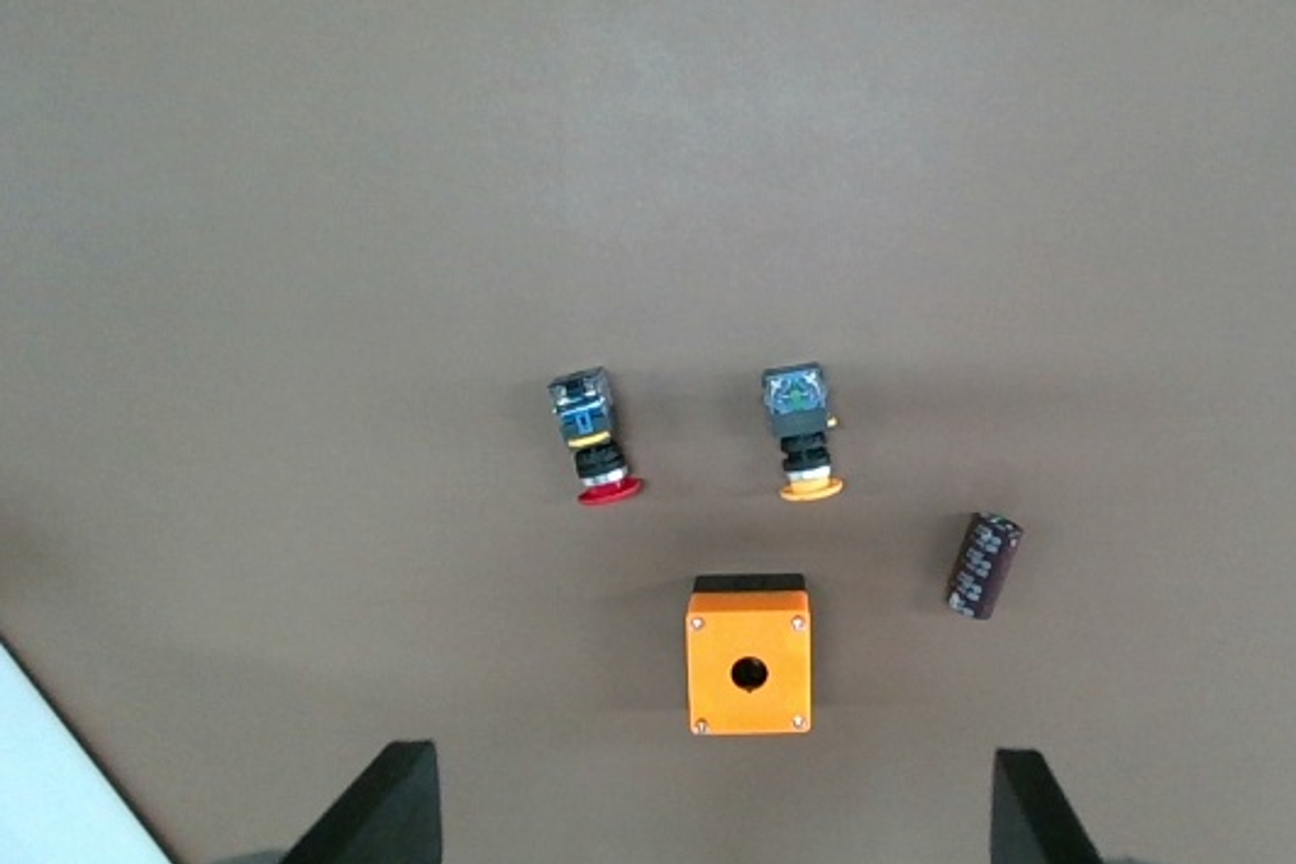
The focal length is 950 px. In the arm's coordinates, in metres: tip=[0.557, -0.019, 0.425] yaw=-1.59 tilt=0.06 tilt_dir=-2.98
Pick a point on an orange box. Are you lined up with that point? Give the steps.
Orange box: at (750, 621)
Spot straight below the gripper: (754, 404)
Gap right in the picture ≈ -0.003 m
Gap up in the picture ≈ -0.119 m
Picture right, in the arm's axes = (cos(yaw), sin(yaw)) = (cos(-1.59), sin(-1.59)) = (-0.019, -1.000)
Picture up, in the arm's axes = (-sin(yaw), cos(yaw)) = (1.000, -0.019)
Move = gap right × picture right + gap up × picture up = -0.003 × (-0.019, -1.000) + (-0.119) × (1.000, -0.019) = (-0.119, 0.005) m
New position = tip + move = (0.557, -0.019) + (-0.119, 0.005) = (0.438, -0.014) m
Distance to move = √((-0.119)² + 0.005²) = 0.119 m
Lined up (within 0.02 m)? 0.119 ≥ 0.02, so no
